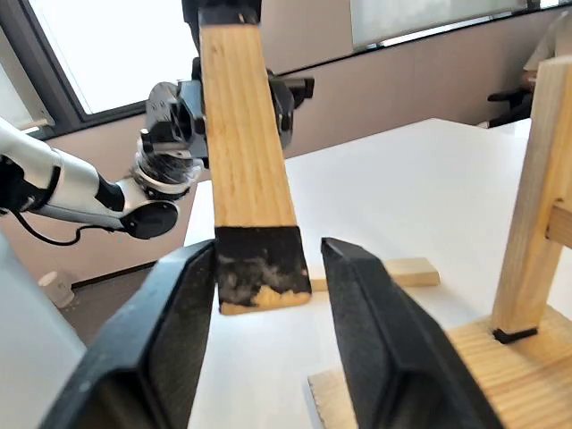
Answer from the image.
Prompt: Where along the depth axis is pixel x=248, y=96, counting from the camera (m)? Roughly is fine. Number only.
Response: 0.13

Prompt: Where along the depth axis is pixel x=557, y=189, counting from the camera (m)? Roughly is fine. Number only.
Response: 0.18

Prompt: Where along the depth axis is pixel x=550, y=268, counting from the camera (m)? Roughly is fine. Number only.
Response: 0.20

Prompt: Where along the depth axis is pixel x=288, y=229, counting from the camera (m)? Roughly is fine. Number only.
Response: 0.11

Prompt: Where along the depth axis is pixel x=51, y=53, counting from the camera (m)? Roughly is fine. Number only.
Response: 1.07

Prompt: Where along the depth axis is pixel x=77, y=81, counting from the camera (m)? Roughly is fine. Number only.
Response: 1.14

